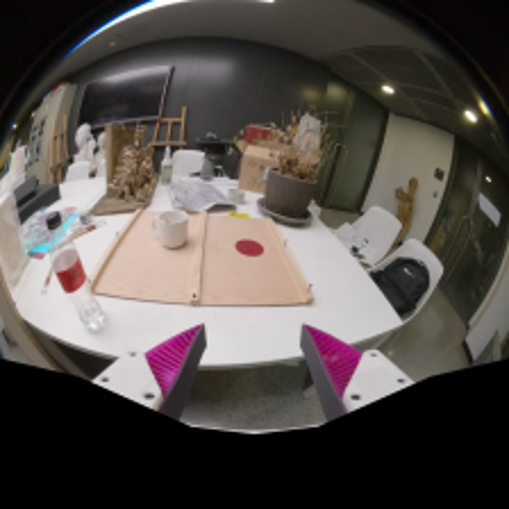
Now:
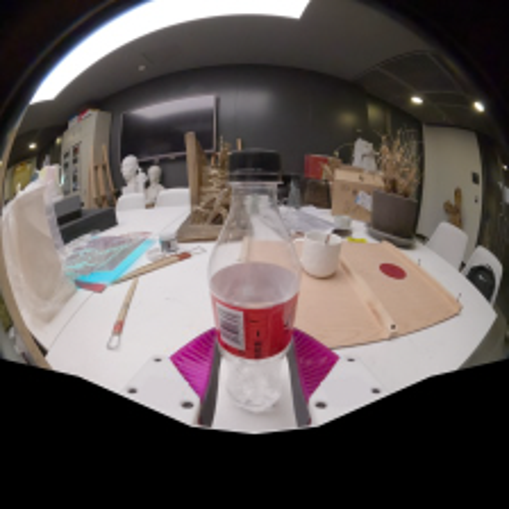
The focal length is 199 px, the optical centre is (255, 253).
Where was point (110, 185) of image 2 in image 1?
[65, 152]
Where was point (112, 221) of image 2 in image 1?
[56, 196]
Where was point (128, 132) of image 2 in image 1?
[87, 101]
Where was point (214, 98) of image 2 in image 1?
[169, 68]
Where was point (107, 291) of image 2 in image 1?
[45, 257]
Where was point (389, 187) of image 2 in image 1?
[286, 167]
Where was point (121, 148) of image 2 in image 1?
[79, 116]
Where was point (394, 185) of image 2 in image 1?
[290, 165]
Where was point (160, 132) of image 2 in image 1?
[114, 101]
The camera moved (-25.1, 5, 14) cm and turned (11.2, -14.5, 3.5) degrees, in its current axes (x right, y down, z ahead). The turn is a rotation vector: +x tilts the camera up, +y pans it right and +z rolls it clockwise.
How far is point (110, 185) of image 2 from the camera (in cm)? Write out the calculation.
Same point in image 1: (65, 152)
Lens distortion: too large to triangulate
Depth by eye ≈ 228.8 cm
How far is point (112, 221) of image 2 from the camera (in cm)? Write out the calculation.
Same point in image 1: (56, 196)
Lens distortion: too large to triangulate
Depth by eye ≈ 82.7 cm
